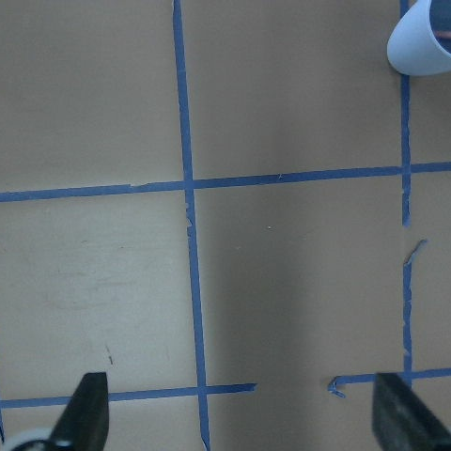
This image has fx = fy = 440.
Right now, the cup at pixel <417, 52> is 37 cm from the gripper tips.
